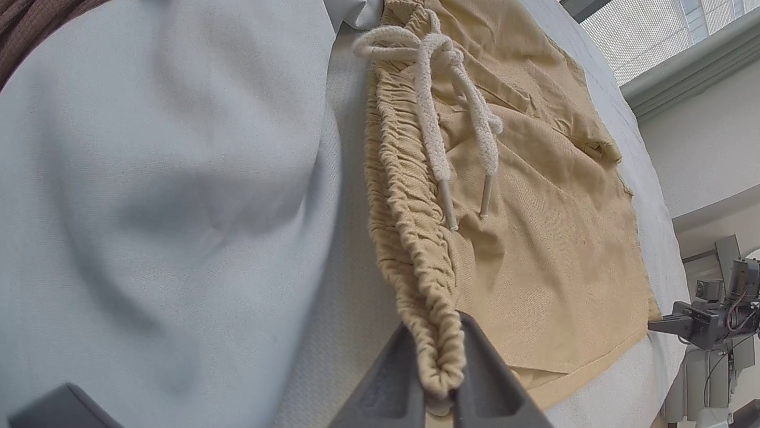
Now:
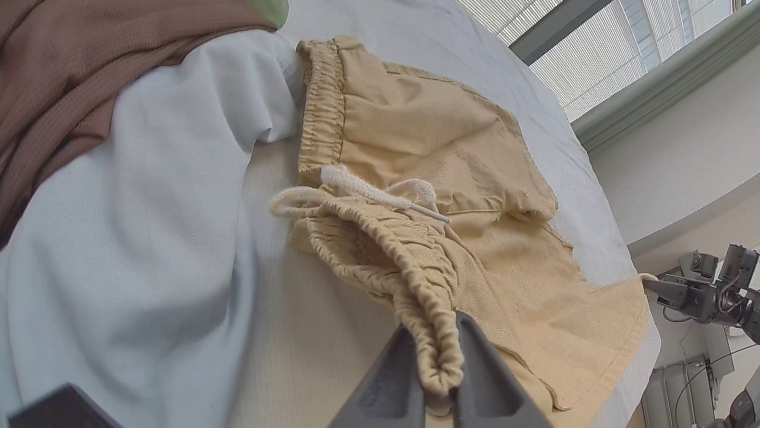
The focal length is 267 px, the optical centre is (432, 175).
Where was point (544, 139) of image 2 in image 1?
[600, 95]
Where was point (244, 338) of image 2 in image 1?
[327, 243]
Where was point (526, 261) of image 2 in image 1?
[600, 204]
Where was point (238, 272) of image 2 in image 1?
[323, 156]
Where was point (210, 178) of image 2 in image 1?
[297, 32]
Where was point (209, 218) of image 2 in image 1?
[293, 75]
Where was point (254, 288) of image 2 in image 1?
[340, 181]
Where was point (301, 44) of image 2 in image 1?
out of view
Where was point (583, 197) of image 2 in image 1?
[636, 159]
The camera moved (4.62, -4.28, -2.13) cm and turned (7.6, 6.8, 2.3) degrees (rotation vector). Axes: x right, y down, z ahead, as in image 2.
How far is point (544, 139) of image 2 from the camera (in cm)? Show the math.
Match in image 1: (600, 95)
Lens distortion: too large to triangulate
Depth by eye ≈ 71.1 cm
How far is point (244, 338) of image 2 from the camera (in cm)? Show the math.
Match in image 1: (327, 243)
Lens distortion: too large to triangulate
Depth by eye ≈ 10.1 cm
